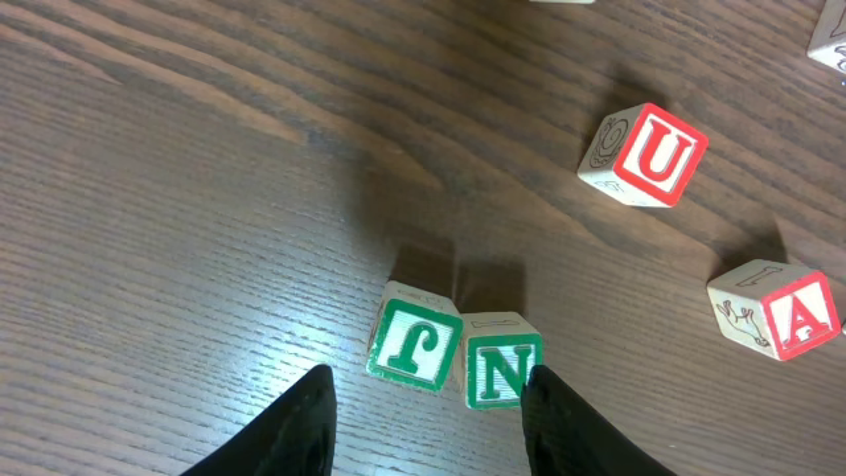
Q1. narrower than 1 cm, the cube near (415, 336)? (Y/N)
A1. N

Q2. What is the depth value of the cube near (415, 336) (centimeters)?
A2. The z-distance from the camera to the cube near (415, 336) is 15.8 cm.

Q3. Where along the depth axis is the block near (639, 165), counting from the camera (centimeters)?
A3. From the lens, the block near (639, 165) is about 16.0 cm away.

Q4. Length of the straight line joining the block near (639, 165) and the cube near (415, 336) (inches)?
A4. The segment joining the block near (639, 165) and the cube near (415, 336) has a length of 4.1 in.

